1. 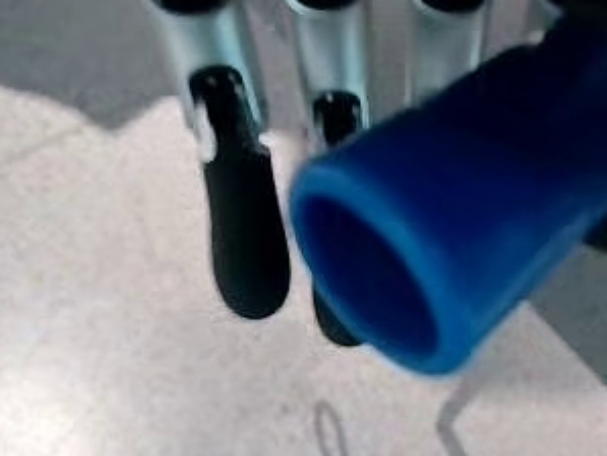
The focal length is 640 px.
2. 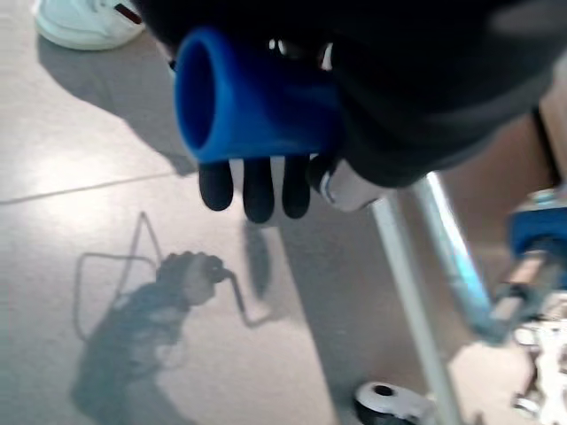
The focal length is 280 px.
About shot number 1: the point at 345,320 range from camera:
8.3 centimeters
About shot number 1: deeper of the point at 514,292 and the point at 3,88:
the point at 3,88
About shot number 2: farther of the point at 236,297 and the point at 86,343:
the point at 236,297
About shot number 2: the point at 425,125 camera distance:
6.3 centimeters
